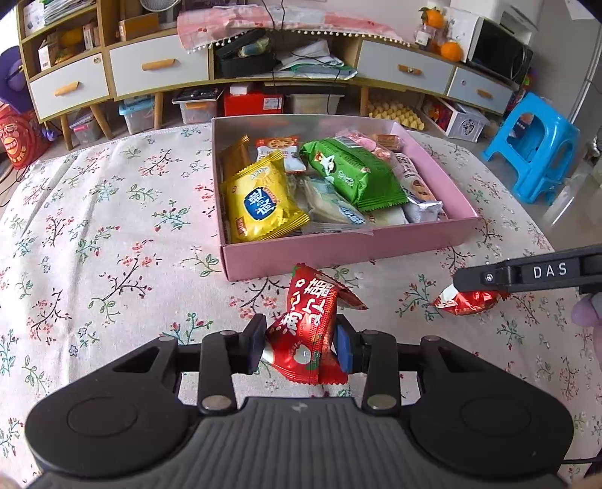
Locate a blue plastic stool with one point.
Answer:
(534, 147)

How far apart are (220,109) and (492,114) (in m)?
1.396

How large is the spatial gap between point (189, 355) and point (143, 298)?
0.135 m

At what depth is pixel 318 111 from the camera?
104.5 cm

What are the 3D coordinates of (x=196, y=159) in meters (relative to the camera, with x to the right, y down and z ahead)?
(-0.122, -0.115, 0.306)

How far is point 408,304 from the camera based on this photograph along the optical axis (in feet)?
0.732

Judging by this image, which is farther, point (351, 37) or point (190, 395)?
point (351, 37)

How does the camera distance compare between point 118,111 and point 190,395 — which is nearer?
point 190,395

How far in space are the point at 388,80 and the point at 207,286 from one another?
1123 mm

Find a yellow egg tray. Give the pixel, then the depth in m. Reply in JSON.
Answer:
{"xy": [395, 112], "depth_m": 1.138}

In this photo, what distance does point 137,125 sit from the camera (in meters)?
0.895

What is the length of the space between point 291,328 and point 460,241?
0.229 m

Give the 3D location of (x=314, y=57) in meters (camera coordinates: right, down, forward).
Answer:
(0.059, -0.734, 0.848)

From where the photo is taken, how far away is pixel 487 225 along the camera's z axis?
0.303 m

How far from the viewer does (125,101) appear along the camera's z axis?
32.10 inches

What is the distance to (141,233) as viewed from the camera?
23.3 cm

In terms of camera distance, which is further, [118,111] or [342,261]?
[118,111]

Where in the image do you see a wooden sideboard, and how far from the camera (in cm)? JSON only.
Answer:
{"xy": [158, 67], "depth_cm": 71.2}

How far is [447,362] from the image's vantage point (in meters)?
0.081

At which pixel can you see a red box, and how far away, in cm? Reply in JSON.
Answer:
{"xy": [253, 104], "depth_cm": 93.1}

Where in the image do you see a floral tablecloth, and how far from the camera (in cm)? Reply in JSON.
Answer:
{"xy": [112, 225], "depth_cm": 23.5}

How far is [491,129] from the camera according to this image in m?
1.181
